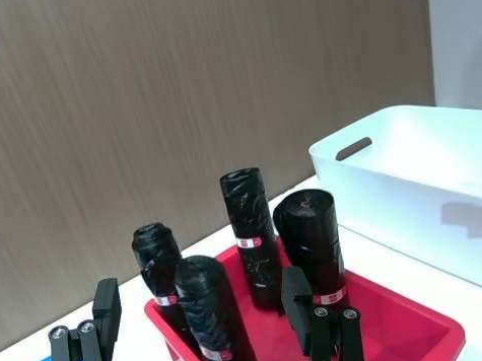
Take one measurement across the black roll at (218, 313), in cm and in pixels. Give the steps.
Physical span ≈ 4.0 cm
Opposite edges: (188, 325), (237, 307)
Span in the image = √((237 - 188)² + (325 - 307)²) = 52 px
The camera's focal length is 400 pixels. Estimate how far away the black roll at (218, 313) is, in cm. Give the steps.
Depth = focal length × physical span / span in the image = 400 × 4.0 / 52 = 30.8 cm
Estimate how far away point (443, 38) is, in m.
0.79
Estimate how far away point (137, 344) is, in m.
0.48
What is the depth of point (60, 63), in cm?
50.9
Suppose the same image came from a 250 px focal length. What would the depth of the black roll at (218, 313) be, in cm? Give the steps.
Depth = focal length × physical span / span in the image = 250 × 4.0 / 52 = 19.2 cm
